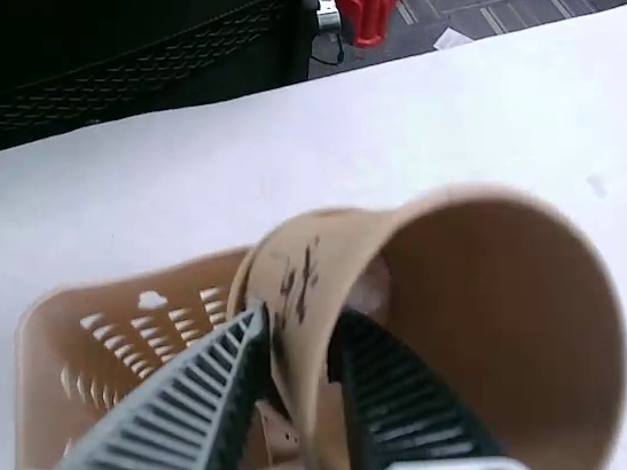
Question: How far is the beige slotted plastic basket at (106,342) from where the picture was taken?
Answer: 8.6 in

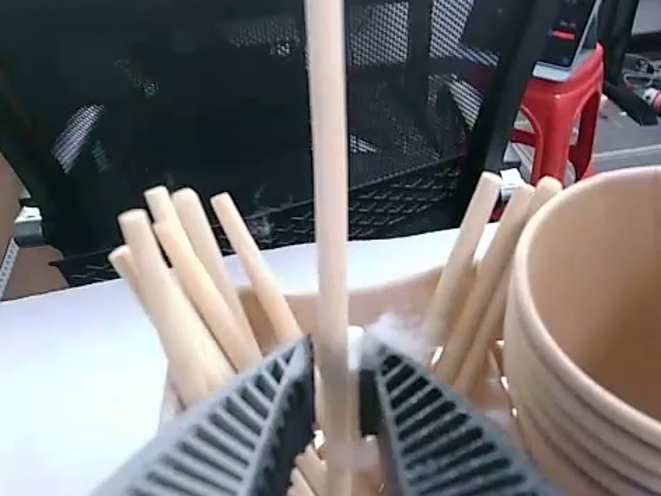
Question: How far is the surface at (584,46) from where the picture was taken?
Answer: 52.2 in

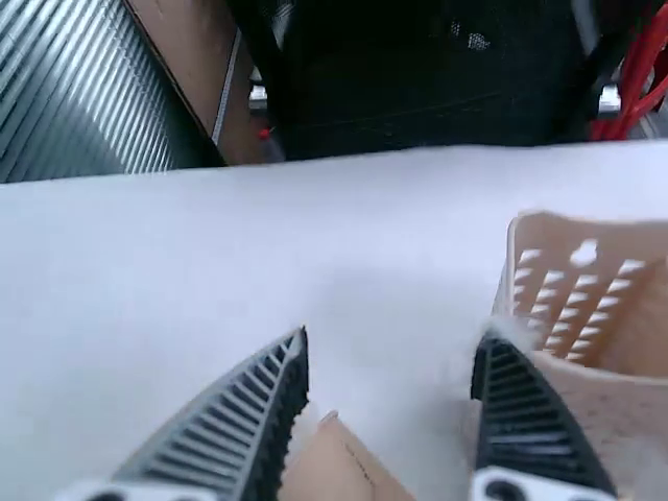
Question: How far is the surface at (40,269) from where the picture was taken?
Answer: 16.7 in

